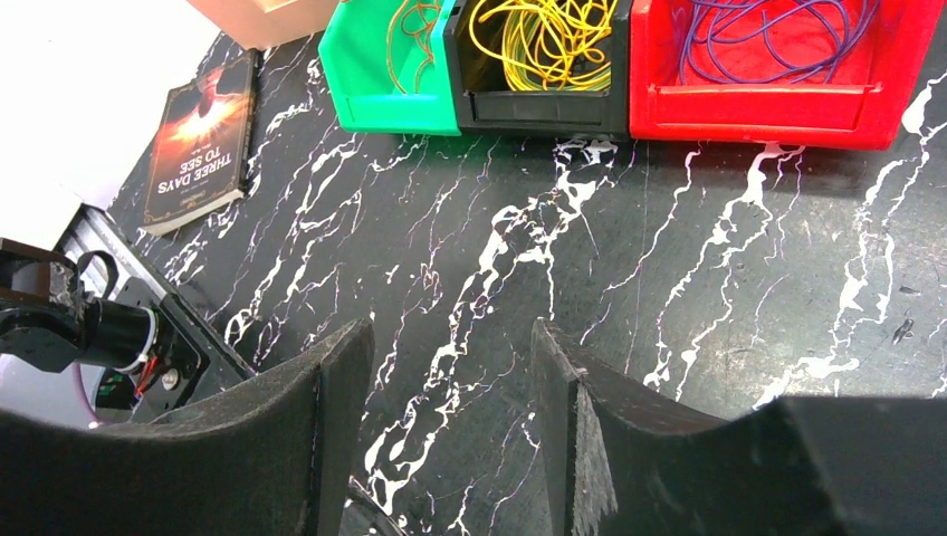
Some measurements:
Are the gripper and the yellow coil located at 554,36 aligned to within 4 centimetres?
no
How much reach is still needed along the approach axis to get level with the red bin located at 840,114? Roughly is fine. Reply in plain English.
Depth-wise, along the approach, the red bin located at 840,114 lies in front of the fingers by 11 centimetres.
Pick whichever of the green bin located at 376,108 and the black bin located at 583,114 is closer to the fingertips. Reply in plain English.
Among the green bin located at 376,108 and the black bin located at 583,114, the end effector's fingertips are closer to the black bin.
